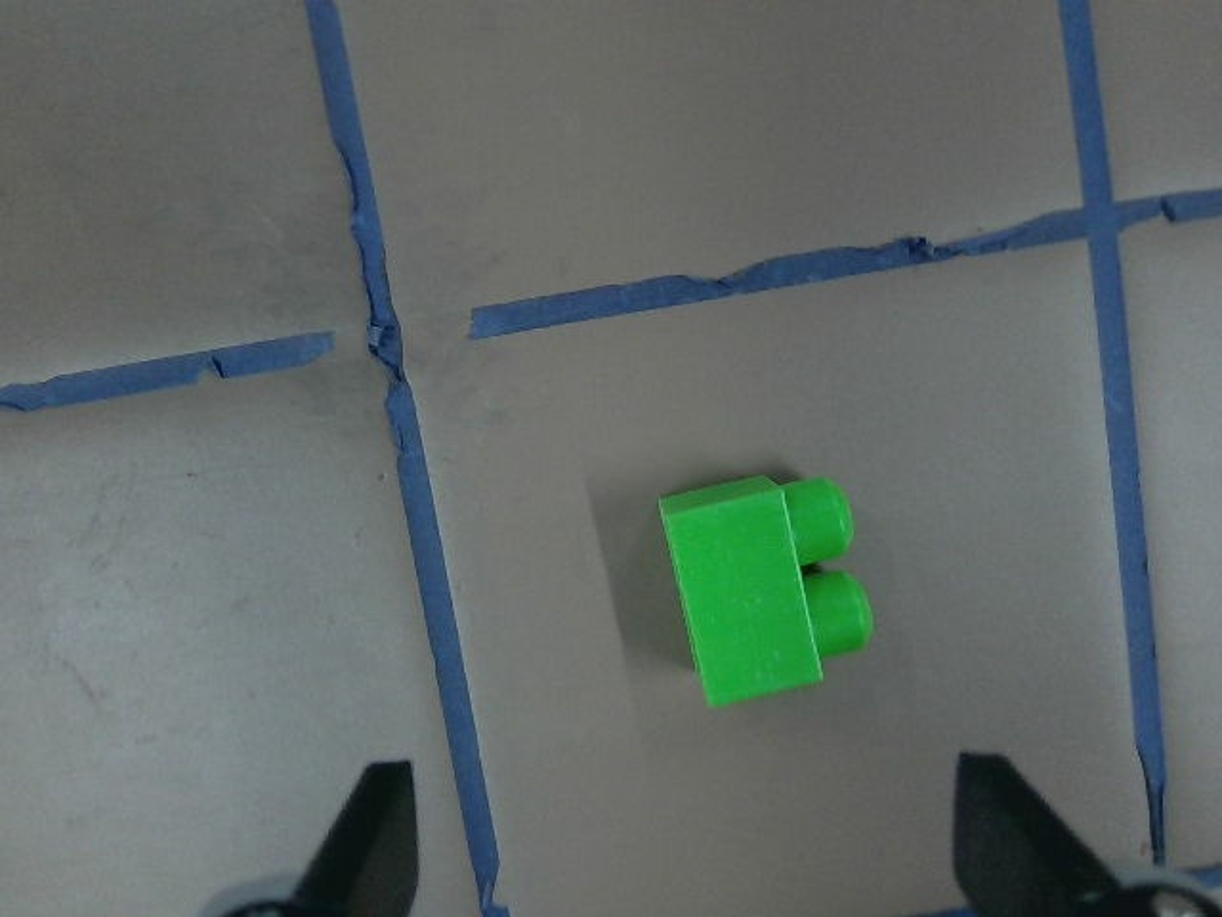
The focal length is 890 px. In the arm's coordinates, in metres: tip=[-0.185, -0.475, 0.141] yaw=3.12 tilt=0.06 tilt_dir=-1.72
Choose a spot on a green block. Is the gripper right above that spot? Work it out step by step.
Green block: at (766, 619)
Where the gripper would land: (647, 604)
Offset right in the picture: about 0.036 m
Offset up in the picture: about 0.002 m
Picture right, in the arm's axes = (cos(yaw), sin(yaw)) = (cos(3.12), sin(3.12)) = (-1.000, 0.022)
Picture up, in the arm's axes = (-sin(yaw), cos(yaw)) = (-0.022, -1.000)
Move = offset right * picture right + offset up * picture up = 0.036 * (-1.000, 0.022) + 0.002 * (-0.022, -1.000) = (-0.036, -0.001) m
Target = tip + move = (-0.185, -0.475) + (-0.036, -0.001) = (-0.221, -0.476) m
Distance to move = sqrt((-0.036)^2 + (-0.001)^2) = 0.036 m
Lined up (within 0.02 m)? 0.036 >= 0.02, so no
